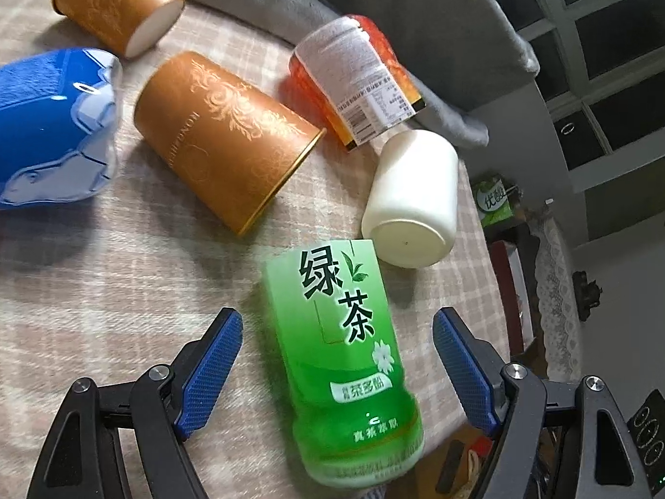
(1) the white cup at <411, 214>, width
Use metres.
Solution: about 0.066 m
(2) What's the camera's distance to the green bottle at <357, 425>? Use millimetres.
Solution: about 105 mm
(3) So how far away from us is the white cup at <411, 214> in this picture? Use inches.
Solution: about 7.4 in
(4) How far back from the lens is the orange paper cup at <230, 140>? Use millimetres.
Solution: about 113 mm
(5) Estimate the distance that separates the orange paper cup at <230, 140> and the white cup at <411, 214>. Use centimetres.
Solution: about 12.1 cm
